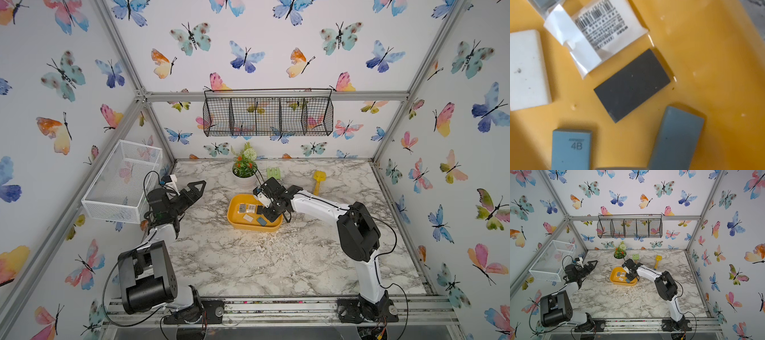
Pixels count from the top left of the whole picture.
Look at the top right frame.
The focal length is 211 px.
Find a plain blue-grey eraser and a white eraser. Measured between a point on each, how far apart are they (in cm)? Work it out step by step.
Plain blue-grey eraser: pixel (676, 145), depth ≈ 14.1 cm
White eraser: pixel (526, 69), depth ≈ 13.2 cm
Gap across the image ≈ 10.8 cm
Depth gap = 14.1 − 13.2 = 0.9 cm
Distance = √(gap across the image² + depth gap²) = √(10.8² + 0.9²) = 10.8 cm
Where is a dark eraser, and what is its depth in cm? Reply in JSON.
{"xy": [632, 84], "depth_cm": 13.7}
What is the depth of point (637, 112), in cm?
14.4
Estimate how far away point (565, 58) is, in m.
0.140
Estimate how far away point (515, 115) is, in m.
0.142
